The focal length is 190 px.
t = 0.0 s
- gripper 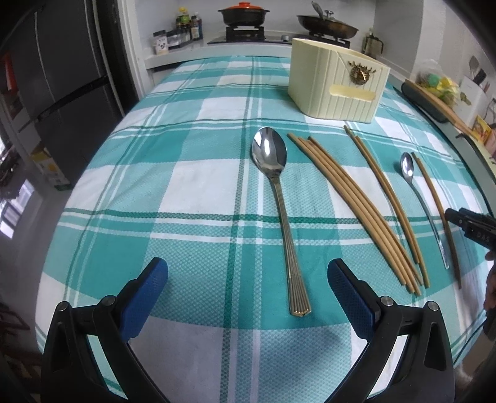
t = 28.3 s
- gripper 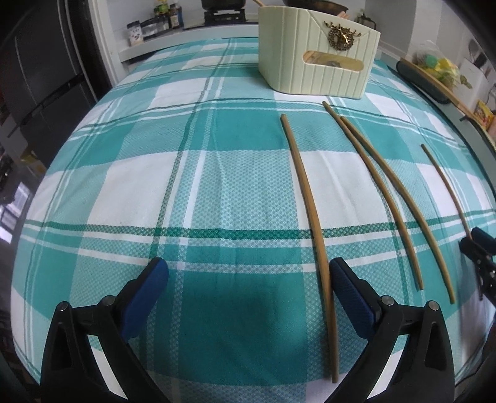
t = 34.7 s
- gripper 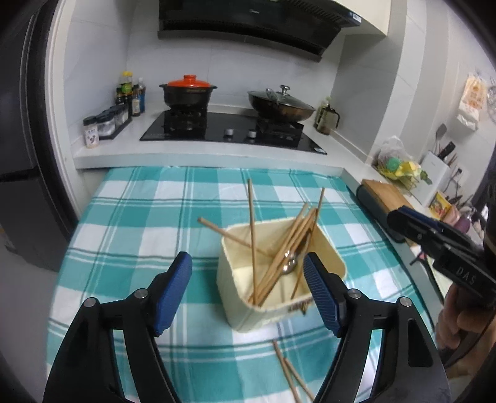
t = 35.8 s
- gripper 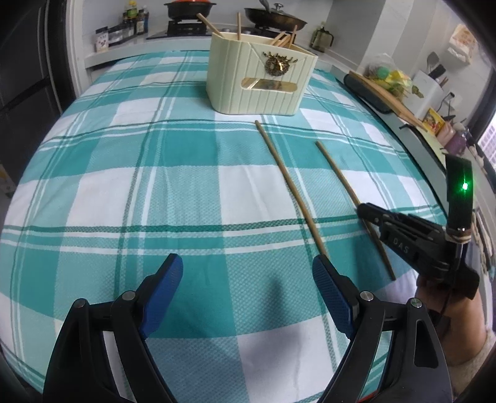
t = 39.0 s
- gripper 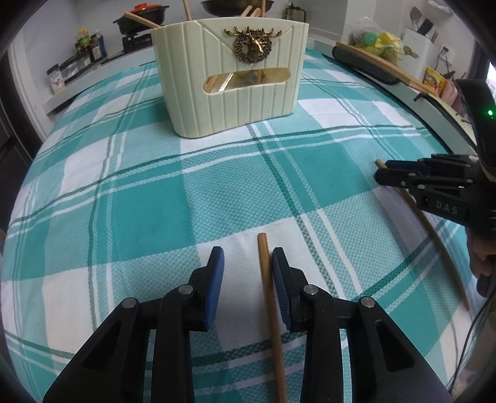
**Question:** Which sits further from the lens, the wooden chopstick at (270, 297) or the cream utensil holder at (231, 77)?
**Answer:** The cream utensil holder

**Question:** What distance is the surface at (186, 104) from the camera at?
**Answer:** About 154 mm

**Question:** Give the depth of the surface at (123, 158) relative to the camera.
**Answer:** About 173 mm

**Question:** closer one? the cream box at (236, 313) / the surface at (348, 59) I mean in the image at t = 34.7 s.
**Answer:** The cream box at (236, 313)

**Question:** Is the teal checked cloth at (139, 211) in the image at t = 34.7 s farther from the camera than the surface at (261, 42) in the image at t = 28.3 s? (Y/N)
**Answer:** Y

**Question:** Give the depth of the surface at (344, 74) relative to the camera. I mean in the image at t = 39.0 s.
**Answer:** About 365 mm

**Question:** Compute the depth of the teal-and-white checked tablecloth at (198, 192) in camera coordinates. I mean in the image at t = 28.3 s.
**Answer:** About 136 mm

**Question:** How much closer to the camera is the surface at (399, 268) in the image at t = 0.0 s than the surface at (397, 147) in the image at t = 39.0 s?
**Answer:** 71 mm

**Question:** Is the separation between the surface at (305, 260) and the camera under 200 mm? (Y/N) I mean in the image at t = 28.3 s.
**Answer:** Y

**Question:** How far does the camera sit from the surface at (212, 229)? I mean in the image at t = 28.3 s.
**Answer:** About 121 mm

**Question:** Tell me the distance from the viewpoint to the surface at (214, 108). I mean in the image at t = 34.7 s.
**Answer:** About 959 mm

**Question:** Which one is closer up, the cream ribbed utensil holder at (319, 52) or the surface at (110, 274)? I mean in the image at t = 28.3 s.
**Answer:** The surface at (110, 274)

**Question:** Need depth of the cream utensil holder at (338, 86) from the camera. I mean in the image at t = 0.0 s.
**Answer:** About 226 mm

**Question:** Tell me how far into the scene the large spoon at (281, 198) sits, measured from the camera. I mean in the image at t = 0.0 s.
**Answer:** About 180 mm

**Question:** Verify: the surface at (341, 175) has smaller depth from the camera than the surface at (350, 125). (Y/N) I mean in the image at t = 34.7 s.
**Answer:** Y

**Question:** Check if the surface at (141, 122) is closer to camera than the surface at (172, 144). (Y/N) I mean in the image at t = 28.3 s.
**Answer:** N

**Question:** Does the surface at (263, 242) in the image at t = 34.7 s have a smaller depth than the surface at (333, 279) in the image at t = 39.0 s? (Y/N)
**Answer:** N

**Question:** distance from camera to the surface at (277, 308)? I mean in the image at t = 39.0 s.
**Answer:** About 103 mm

